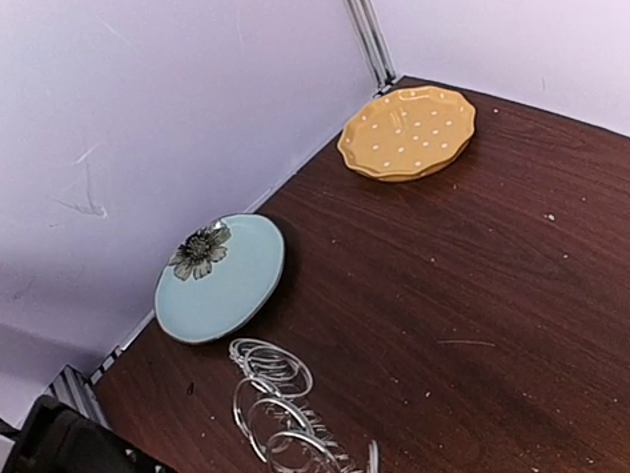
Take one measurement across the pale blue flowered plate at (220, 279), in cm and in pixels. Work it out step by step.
Real size ≈ 19.4 cm
Opposite edges: (174, 338), (265, 217)
Apparent size = sqrt((265 - 174)^2 + (338 - 217)^2) = 151 px
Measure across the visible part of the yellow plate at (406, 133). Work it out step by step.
Real size ≈ 19.6 cm
Opposite edges: (344, 161), (473, 106)
Apparent size = sqrt((473 - 344)^2 + (161 - 106)^2) = 140 px
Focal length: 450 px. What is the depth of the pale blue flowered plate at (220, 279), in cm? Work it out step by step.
Depth = focal length * real size / apparent size = 450 * 19.4 / 151 = 57.8 cm
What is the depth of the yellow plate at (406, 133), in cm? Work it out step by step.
Depth = focal length * real size / apparent size = 450 * 19.6 / 140 = 63.0 cm
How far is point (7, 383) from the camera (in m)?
0.503
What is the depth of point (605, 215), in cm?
45.3
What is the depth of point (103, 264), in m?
0.564
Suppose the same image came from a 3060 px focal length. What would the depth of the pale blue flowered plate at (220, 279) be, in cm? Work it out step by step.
Depth = focal length * real size / apparent size = 3060 * 19.4 / 151 = 393.1 cm
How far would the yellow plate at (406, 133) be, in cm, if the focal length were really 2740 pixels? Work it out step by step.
Depth = focal length * real size / apparent size = 2740 * 19.6 / 140 = 383.6 cm
